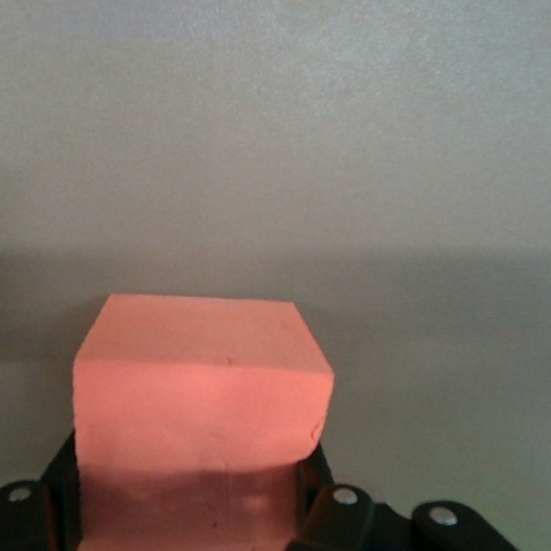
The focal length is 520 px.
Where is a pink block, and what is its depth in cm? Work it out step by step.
Position in the image: (202, 394)
Edges: (77, 433), (318, 440)
Apparent size = sqrt((318 - 77)^2 + (440 - 433)^2) = 241 px
Actual size ≈ 5.8 cm
Distance = focal length * actual size / apparent size = 520 * 5.8 / 241 = 12.5 cm
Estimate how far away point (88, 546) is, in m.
0.130
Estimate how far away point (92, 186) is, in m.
0.166
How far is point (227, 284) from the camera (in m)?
0.181
